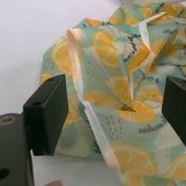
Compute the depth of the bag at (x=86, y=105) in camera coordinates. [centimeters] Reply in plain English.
The camera sees the bag at (x=86, y=105) at a depth of 12.0 cm.
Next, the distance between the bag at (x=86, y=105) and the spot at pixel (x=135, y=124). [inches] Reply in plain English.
The distance of the bag at (x=86, y=105) from the spot at pixel (x=135, y=124) is about 1.5 in.
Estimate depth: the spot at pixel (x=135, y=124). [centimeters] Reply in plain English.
Relative to the camera, the spot at pixel (x=135, y=124) sits at a depth of 12.6 cm.
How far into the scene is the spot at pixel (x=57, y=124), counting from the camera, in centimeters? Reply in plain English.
The distance from the camera to the spot at pixel (x=57, y=124) is 9.1 cm.
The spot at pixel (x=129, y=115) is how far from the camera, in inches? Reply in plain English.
The spot at pixel (x=129, y=115) is at a depth of 5.0 in.
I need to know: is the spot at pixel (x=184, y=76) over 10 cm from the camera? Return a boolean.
True
